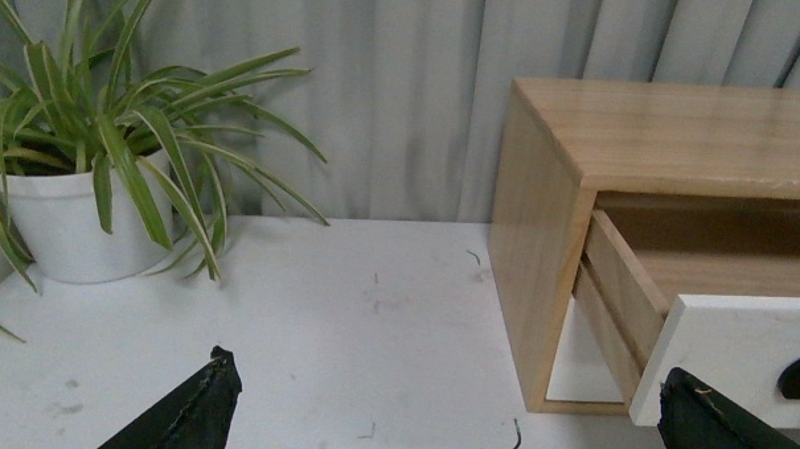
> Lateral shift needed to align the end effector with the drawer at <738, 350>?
Best guess: 15cm to the right.
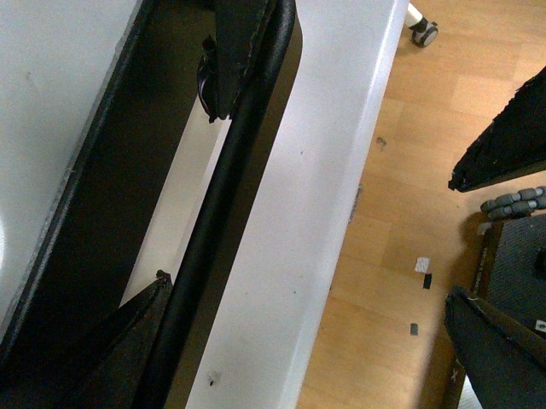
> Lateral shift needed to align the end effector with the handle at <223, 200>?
Best guess: 2cm to the left.
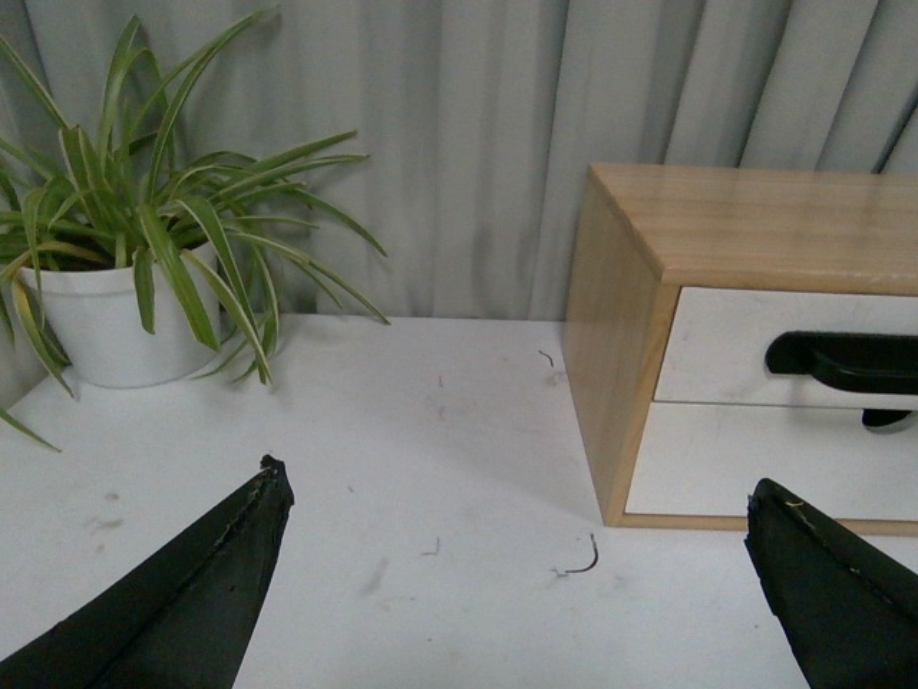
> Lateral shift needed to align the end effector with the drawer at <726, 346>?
Best guess: 15cm to the right.
